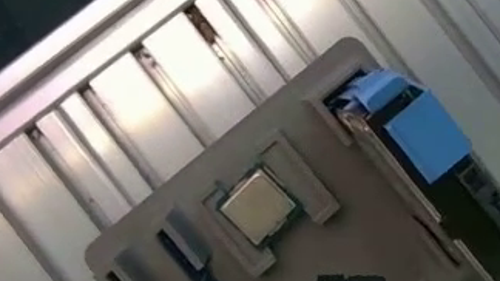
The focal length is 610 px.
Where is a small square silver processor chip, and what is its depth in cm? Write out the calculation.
Location: (258, 206)
Opposite edges: (238, 184), (280, 227)
Span in pixels = √((280 − 238)² + (227 − 184)²) = 60 px
Real span ≈ 3.4 cm
Distance from the camera = focal length × real span ÷ span in pixels = 610 × 3.4 ÷ 60 = 34.6 cm
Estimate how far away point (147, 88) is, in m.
0.371
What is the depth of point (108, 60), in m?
0.370
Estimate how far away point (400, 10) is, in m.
0.378
